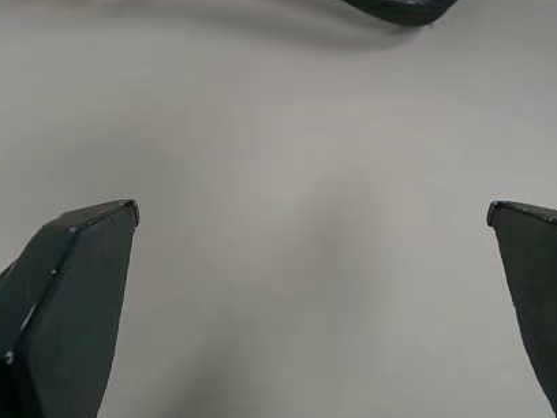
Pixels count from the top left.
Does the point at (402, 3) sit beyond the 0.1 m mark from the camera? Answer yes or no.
yes
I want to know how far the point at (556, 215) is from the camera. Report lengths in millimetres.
88 mm
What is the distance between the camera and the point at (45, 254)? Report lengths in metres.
0.071 m
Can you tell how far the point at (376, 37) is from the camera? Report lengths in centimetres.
22.6 cm
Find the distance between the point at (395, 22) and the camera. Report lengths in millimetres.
205 mm
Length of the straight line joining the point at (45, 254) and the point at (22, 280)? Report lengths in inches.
0.2 in
